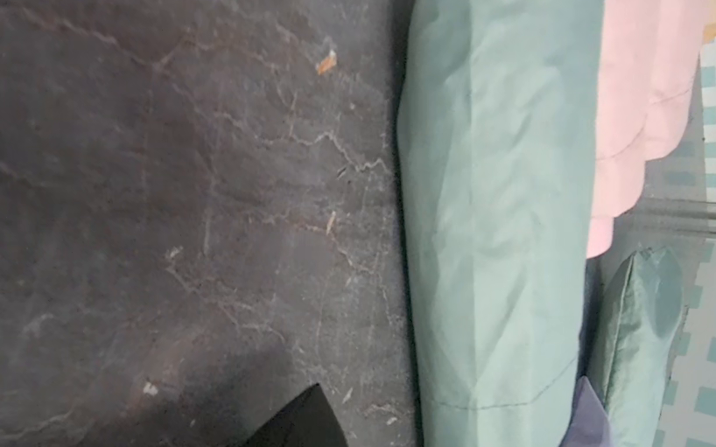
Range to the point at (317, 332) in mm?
~168 mm
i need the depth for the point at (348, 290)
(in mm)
~179 mm
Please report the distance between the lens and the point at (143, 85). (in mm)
~111 mm
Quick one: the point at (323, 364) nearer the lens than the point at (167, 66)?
no
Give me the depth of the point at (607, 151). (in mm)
~254 mm
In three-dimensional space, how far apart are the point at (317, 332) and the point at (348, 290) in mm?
~17 mm
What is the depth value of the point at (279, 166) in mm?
~148 mm
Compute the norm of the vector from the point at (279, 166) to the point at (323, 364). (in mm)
~58 mm
